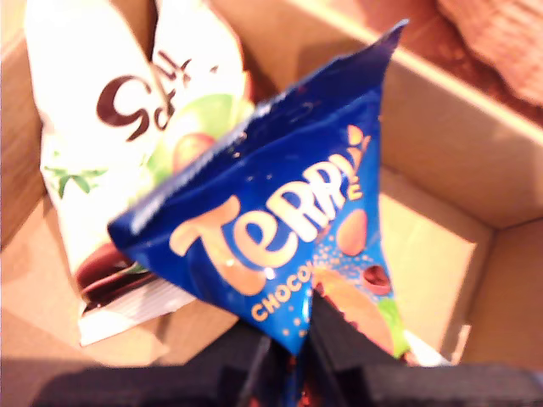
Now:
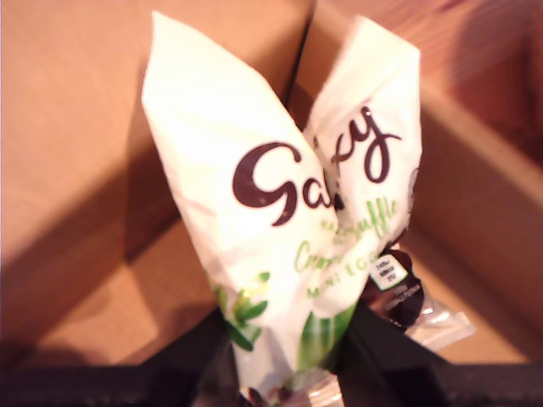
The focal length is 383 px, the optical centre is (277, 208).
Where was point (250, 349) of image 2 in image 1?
moved
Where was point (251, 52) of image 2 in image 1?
out of view
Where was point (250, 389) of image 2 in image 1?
moved
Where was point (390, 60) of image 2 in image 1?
out of view
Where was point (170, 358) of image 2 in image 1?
on the gripper
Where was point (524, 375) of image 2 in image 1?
on the gripper
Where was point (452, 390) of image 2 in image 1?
on the gripper
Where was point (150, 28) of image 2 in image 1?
out of view
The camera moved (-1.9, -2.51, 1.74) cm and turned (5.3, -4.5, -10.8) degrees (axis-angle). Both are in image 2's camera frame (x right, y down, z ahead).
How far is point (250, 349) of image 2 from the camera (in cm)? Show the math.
Same point in image 1: it moved, so can't triangulate
Depth by eye ≈ 8.9 cm
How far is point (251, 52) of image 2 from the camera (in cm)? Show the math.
Same point in image 1: out of view, so can't triangulate
Depth by eye ≈ 13.3 cm
